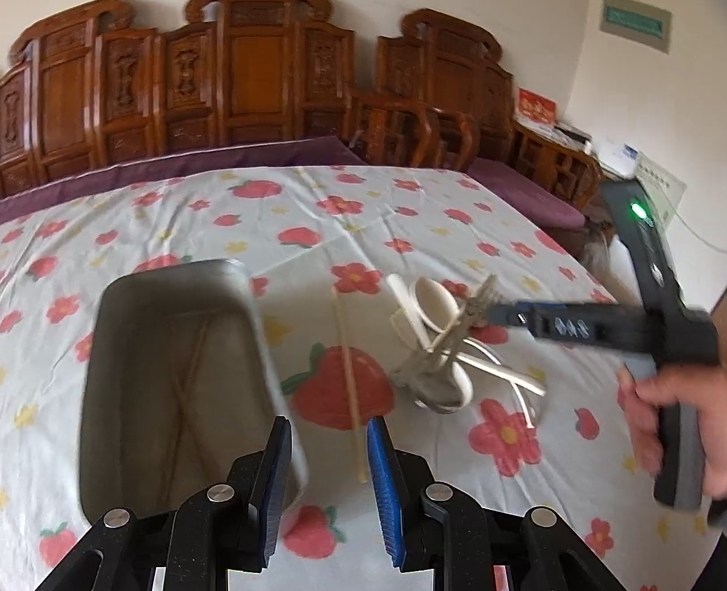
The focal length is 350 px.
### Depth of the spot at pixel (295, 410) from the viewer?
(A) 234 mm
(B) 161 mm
(A)

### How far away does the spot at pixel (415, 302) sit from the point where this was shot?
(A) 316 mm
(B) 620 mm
(A)

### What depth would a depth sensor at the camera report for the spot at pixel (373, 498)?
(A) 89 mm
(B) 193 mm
(B)

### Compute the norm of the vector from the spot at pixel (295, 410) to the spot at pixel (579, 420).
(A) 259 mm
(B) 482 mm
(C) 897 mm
(A)

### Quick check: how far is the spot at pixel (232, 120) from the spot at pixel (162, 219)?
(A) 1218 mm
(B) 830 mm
(B)

